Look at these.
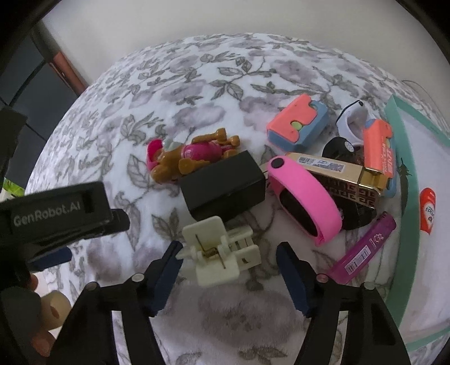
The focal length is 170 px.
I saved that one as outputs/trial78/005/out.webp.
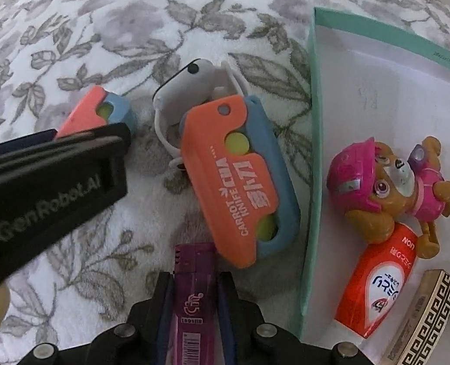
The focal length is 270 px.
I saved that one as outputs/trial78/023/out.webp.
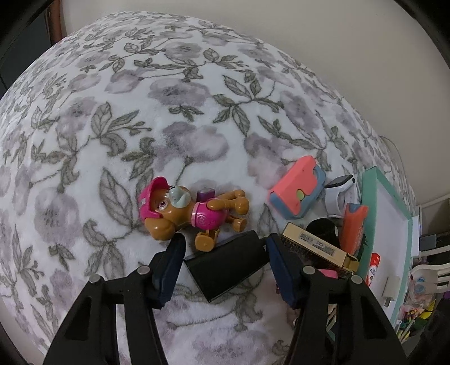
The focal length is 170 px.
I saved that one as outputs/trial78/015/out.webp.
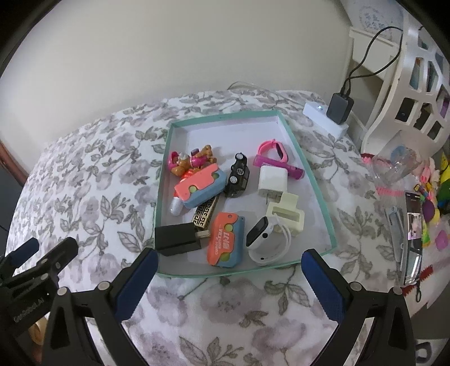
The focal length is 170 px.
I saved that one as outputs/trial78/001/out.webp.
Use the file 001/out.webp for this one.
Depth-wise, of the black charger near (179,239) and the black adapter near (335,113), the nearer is the black charger.
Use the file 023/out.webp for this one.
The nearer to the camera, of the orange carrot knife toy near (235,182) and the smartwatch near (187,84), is the orange carrot knife toy.
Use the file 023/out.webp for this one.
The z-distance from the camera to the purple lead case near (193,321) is 0.103 meters.
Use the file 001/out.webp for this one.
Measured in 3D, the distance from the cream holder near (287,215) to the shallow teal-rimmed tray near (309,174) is 0.083 meters.
